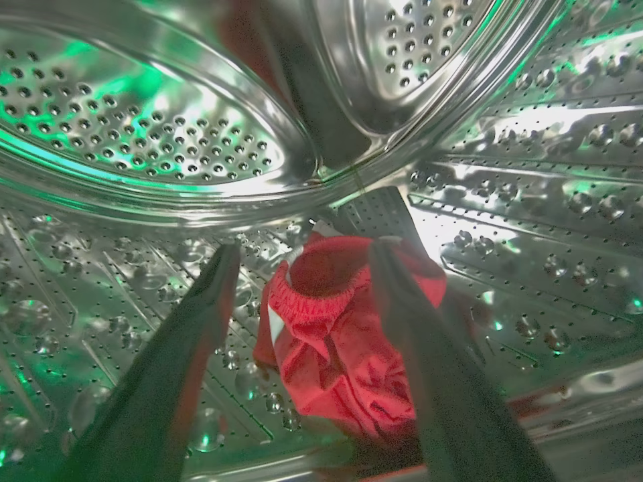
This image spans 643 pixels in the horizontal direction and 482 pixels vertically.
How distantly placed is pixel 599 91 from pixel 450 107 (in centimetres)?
12.4

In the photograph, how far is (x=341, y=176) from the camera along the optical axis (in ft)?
1.209

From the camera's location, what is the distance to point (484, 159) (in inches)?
11.75

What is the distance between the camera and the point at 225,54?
0.260m

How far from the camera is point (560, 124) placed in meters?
0.259

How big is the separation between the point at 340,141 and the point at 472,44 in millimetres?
150

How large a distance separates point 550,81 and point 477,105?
61 millimetres

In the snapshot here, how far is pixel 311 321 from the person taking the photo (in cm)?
18.0

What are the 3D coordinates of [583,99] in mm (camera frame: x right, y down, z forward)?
(203, -110, 250)

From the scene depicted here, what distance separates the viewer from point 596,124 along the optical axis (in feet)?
0.783

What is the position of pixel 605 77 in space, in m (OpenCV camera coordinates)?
(0.212, -0.122, 0.238)

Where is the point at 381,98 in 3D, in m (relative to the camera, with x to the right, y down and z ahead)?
(0.059, -0.142, 0.325)

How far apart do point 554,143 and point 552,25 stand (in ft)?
0.335

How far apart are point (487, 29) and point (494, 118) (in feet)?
0.258

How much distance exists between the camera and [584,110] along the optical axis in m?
0.248

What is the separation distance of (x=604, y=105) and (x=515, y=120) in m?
0.064

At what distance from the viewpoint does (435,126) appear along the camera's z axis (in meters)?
0.349

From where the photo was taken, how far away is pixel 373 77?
307mm
